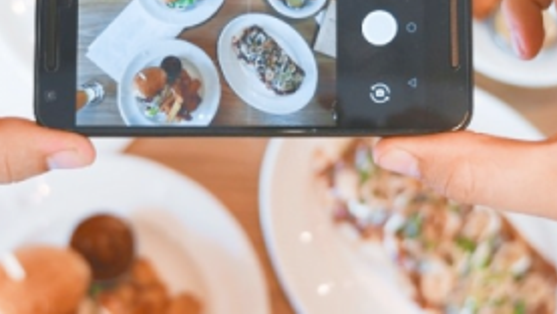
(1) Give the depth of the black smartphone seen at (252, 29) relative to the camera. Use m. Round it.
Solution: 0.45
